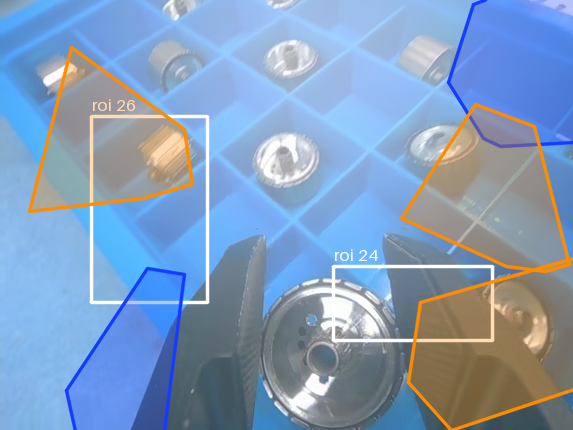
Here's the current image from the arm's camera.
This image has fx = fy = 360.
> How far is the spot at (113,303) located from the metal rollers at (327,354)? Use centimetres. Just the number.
14.8
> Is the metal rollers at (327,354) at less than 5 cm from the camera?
No.
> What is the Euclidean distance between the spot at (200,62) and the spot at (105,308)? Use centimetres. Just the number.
16.1
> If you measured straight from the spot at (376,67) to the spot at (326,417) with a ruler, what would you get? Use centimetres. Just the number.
17.7
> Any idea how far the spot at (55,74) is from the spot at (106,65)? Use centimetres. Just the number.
4.0
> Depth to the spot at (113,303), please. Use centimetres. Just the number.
18.8
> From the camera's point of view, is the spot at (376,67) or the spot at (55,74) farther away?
spot at (55,74)
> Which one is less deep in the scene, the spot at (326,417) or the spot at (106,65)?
spot at (326,417)
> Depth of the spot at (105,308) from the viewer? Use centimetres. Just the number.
18.7
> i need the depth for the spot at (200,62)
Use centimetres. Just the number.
22.5
